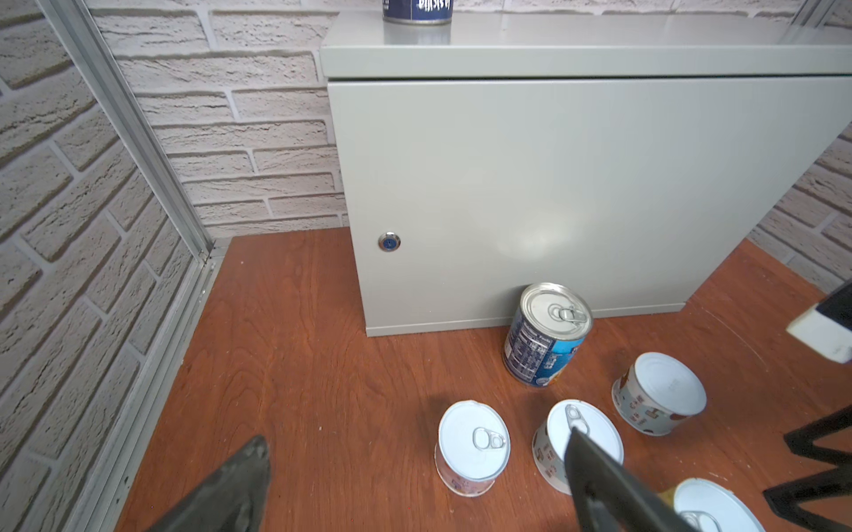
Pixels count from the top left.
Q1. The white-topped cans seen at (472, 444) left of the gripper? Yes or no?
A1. No

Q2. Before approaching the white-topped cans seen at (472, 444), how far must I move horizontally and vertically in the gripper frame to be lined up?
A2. 5.9 centimetres right, 19.8 centimetres down

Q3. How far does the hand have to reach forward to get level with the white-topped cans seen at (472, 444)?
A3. Roughly 14.4 centimetres

